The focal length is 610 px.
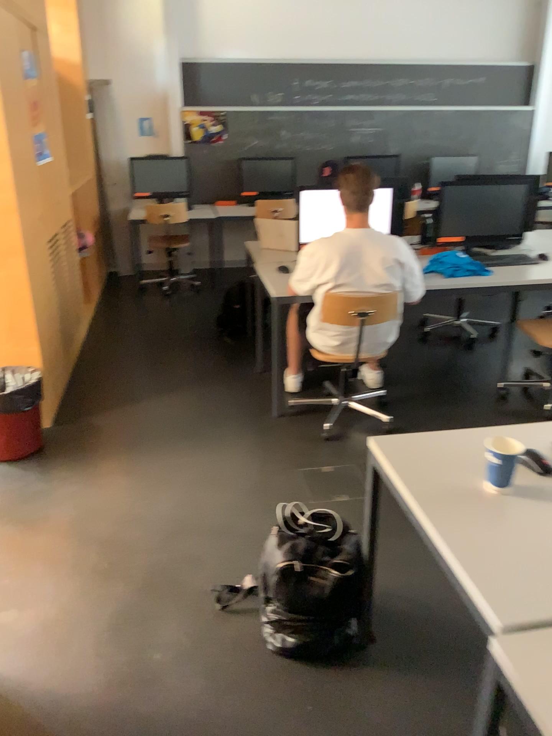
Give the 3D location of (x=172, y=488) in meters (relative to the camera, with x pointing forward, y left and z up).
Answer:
(2.73, 0.46, -0.57)

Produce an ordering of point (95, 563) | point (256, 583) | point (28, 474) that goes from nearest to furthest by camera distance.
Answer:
point (256, 583), point (95, 563), point (28, 474)

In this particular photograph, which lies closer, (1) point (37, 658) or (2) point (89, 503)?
(1) point (37, 658)

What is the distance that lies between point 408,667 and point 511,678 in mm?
956

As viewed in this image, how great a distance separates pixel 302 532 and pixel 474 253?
2.35 m

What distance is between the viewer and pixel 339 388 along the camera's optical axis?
11.6 ft

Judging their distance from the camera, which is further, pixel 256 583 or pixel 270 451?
pixel 270 451

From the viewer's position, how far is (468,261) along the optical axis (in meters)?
3.40

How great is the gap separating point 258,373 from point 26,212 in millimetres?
1725

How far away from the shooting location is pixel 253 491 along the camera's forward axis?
2.71m

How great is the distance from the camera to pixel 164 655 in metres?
1.88

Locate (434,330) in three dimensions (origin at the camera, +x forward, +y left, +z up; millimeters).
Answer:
(4633, -1206, 222)

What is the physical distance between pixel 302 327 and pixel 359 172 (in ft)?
3.67

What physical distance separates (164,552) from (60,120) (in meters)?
2.87

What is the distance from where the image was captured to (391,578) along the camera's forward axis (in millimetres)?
1849

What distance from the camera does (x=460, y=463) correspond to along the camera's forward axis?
5.06 ft

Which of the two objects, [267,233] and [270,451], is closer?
[270,451]

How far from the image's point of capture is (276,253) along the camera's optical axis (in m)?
4.63

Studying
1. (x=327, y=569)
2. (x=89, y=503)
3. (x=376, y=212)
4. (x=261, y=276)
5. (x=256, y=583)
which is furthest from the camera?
(x=261, y=276)

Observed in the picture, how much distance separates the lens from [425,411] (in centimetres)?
338

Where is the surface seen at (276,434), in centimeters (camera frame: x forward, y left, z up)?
(321, -1, -39)

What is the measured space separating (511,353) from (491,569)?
3265 millimetres

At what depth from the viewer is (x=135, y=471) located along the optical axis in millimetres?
2859
